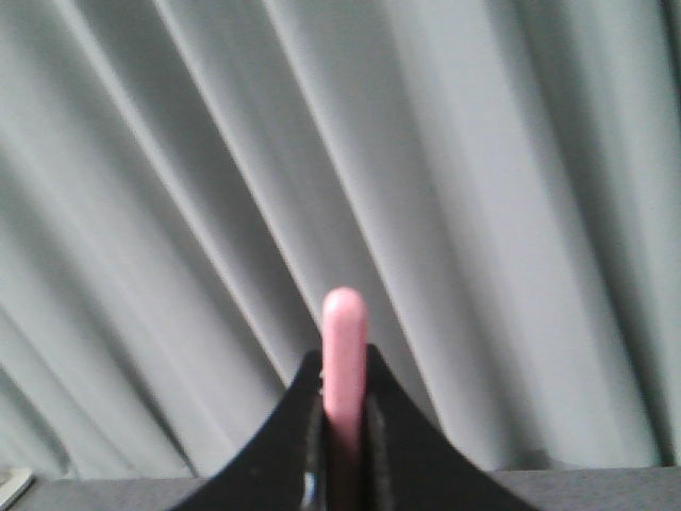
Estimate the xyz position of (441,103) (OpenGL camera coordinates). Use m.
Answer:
(0.076, 0.110, -0.410)

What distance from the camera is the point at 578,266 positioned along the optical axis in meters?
0.416

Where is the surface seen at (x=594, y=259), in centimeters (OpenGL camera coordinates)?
(20.3, -1.2, -42.5)

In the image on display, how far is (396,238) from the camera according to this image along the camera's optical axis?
45.6 cm

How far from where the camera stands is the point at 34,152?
20.36 inches

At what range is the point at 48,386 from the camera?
71.8cm

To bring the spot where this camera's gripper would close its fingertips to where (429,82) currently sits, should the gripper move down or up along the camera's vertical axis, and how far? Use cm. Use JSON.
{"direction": "up", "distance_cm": 15.8}

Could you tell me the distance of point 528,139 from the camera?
1.269 feet

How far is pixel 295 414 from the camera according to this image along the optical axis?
0.278 ft

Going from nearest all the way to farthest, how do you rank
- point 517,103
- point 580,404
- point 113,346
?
point 517,103
point 580,404
point 113,346

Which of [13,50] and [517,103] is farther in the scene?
[13,50]

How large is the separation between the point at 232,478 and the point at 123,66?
464mm

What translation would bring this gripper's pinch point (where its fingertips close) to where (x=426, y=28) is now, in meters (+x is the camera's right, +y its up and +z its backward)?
(0.060, 0.192, -0.271)

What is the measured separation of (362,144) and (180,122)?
0.576 ft

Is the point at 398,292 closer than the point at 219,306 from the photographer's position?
Yes

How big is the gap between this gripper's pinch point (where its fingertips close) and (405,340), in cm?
41.6

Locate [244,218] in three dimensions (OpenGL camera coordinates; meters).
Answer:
(-0.099, 0.025, -0.518)

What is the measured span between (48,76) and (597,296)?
1.712ft

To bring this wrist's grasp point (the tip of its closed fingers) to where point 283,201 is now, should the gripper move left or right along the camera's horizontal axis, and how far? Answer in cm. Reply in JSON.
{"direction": "left", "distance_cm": 5.7}

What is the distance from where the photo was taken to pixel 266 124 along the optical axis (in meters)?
0.457

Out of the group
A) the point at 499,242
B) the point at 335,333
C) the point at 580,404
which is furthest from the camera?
the point at 580,404

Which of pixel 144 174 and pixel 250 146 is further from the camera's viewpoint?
pixel 144 174

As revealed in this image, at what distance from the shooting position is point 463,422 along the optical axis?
0.521 meters

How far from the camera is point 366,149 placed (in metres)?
0.433

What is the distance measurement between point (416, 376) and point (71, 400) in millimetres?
497

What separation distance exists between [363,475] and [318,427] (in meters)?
0.018

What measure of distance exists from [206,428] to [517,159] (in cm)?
49.6
